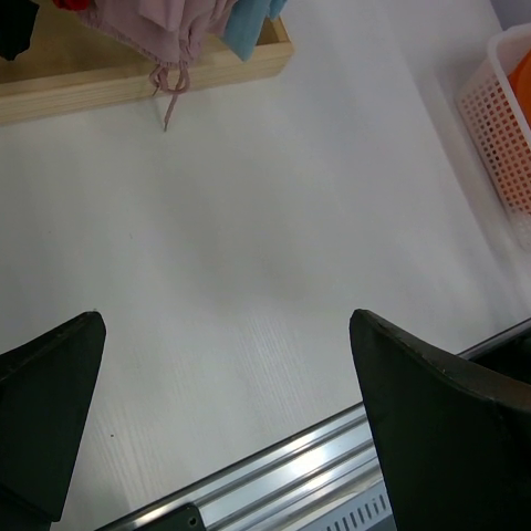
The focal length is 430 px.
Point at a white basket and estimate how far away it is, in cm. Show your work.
Location: (493, 116)
Endpoints: (507, 30), (517, 238)
Size in pixels = sqrt((517 - 507)^2 + (238 - 30)^2) = 208 px
True size: about 30.0 cm
Distance = focal length * true size / size in pixels = 430 * 30.0 / 208 = 62.0 cm
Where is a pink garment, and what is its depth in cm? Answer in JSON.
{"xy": [166, 30], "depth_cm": 29.8}
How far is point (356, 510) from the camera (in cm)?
50.6
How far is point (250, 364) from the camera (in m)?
0.501
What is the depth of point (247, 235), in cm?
53.1
